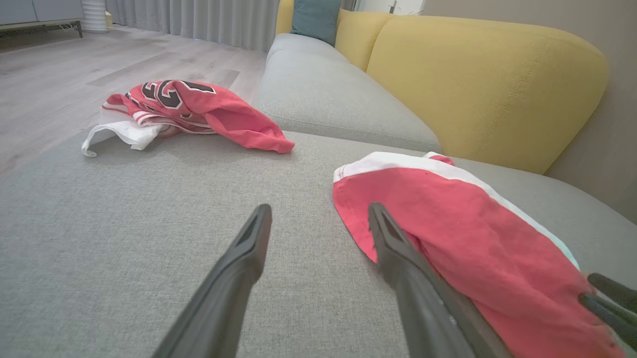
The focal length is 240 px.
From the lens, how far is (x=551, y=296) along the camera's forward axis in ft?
0.602

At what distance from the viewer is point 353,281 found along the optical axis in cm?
20.7

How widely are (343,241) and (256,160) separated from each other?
162 mm

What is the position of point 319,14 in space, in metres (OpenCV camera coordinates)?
(0.008, -1.721, 2.349)

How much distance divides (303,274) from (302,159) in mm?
186

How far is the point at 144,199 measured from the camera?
0.233m

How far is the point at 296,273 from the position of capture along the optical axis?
20.2cm

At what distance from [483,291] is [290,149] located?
0.266 meters

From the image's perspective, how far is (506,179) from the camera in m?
0.454

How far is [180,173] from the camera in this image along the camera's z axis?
10.74 inches

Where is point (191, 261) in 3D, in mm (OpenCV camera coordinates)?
(-101, 57, 192)

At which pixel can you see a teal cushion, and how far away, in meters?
(316, 19), 2.357 meters

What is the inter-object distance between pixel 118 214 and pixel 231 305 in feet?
0.715

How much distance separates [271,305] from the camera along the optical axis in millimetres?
179

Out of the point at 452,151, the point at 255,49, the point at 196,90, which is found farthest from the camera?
the point at 255,49

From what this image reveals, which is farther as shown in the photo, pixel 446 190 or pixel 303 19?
pixel 303 19

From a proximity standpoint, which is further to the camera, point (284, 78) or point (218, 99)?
point (284, 78)

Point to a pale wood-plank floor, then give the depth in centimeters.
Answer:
(59, 69), 140.0 centimeters

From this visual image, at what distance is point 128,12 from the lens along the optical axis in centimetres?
287.6
